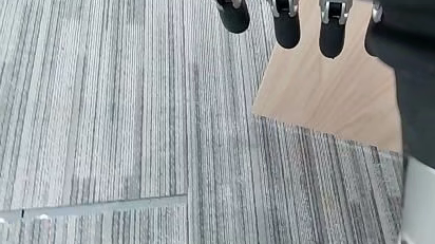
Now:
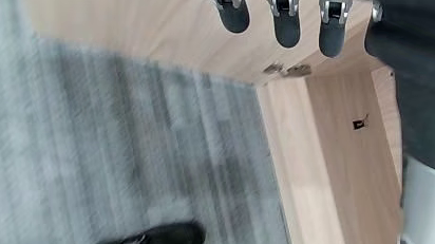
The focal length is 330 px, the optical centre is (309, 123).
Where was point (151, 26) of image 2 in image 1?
[352, 104]
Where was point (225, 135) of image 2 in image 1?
[397, 213]
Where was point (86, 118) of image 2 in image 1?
[280, 189]
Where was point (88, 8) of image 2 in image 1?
[305, 90]
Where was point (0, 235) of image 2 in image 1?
out of view
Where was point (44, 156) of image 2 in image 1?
[247, 223]
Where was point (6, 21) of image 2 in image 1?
[228, 104]
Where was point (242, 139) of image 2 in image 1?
hidden
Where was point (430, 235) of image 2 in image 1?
on the gripper
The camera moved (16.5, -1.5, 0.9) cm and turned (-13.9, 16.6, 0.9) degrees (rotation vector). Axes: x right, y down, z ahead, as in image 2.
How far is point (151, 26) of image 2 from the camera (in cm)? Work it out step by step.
Same point in image 1: (352, 104)
Lens distortion: small
With the camera's turn undone = (352, 104) rotated by (13.9, -16.6, -0.9) degrees = (254, 20)
Parallax in x = 254 − 151 = 103 px
Pixels from centre = 254 − 309 = -55 px
Depth = (focal length × move right − pixels from centre × move ahead) / parallax = (330 × 16.5 − (-55) × 0.9) / 103 = (5445 − (-49.5)) / 103 = 5494.5 / 103 = 53.3 cm
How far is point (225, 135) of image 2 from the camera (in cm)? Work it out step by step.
Same point in image 1: (397, 213)
Lens distortion: small
With the camera's turn undone = (397, 213) rotated by (13.9, -16.6, -0.9) degrees = (298, 128)
Parallax in x = 298 − 225 = 73 px
Pixels from centre = 298 − 309 = -11 px
Depth = (focal length × move right − pixels from centre × move ahead) / parallax = (330 × 16.5 − (-11) × 0.9) / 73 = (5445 − (-9.9)) / 73 = 5454.9 / 73 = 74.7 cm
